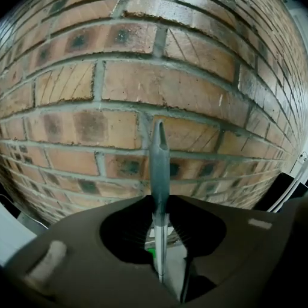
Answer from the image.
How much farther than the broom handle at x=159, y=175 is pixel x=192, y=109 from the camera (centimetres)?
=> 2.5
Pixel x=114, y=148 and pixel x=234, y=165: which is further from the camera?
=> pixel x=234, y=165
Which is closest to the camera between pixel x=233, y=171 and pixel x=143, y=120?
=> pixel x=143, y=120
